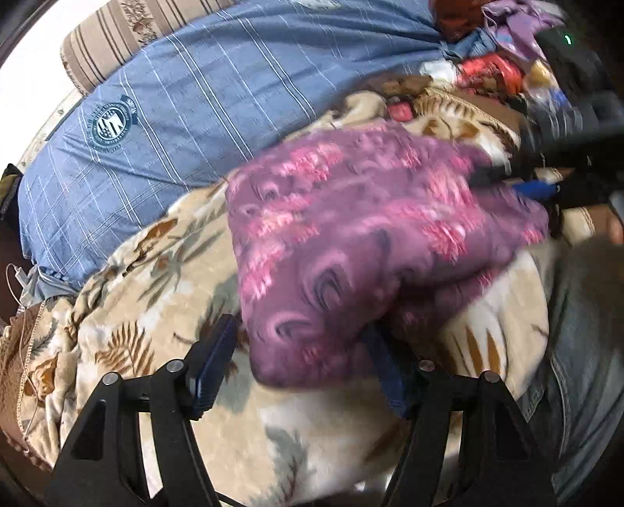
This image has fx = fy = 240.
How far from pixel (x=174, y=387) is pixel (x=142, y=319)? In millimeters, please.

~264 mm

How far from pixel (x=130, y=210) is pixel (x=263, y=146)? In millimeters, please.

~337 mm

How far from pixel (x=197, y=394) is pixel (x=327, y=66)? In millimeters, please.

~600 mm

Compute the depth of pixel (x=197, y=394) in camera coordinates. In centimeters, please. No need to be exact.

~6 cm

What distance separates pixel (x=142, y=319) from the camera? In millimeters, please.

~261 mm

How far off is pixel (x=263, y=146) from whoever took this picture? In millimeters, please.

~457 mm

